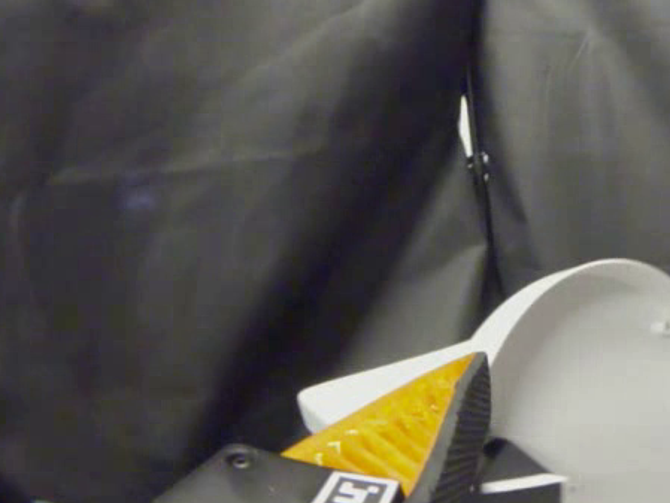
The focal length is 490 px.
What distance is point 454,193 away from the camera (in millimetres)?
644

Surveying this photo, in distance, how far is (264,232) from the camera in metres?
0.500

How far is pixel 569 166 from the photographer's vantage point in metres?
0.607

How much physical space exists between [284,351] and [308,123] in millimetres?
272

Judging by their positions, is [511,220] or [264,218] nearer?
[264,218]

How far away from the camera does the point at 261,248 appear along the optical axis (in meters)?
0.497

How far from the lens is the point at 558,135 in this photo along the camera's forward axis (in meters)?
0.609

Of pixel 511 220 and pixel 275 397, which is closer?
pixel 275 397

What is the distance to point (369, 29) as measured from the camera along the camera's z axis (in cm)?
55.3

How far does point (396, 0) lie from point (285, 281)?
1.382 ft

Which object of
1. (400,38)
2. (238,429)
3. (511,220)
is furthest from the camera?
(511,220)

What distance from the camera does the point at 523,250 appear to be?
0.661m

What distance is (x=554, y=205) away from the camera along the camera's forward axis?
625 millimetres

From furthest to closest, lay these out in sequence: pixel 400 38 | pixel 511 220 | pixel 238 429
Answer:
pixel 511 220 > pixel 400 38 > pixel 238 429

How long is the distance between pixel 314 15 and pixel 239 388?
469 mm

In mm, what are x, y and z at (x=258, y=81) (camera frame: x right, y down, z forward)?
(-97, -196, 504)

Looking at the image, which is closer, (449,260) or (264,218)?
(264,218)

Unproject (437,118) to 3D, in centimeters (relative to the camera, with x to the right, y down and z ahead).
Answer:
(13.4, -20.5, 63.0)

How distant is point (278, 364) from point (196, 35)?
1.283 feet

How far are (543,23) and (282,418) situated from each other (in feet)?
2.301

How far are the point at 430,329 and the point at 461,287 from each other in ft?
0.256

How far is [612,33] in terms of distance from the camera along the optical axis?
0.539 metres

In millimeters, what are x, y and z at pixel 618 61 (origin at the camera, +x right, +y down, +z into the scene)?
(374, -303, 539)
